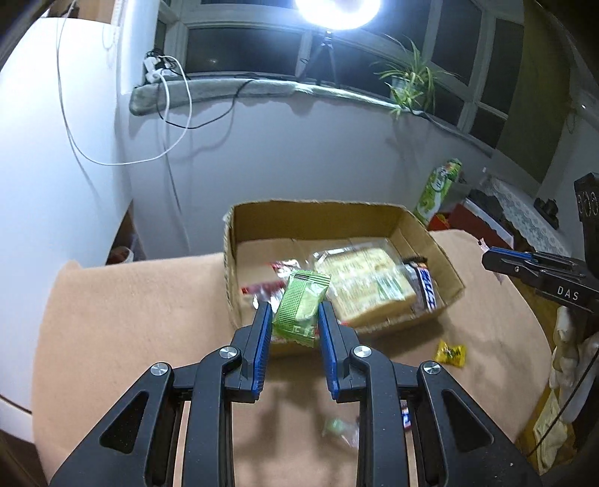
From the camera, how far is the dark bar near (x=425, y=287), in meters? 0.244 meters
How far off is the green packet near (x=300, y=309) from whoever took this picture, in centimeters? 11.3 centimeters
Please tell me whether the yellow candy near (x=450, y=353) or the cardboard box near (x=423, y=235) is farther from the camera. the cardboard box
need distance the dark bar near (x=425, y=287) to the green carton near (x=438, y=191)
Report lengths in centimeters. 76.8 centimeters
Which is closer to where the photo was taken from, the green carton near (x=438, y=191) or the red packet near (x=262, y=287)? the red packet
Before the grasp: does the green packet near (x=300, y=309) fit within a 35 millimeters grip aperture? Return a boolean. true
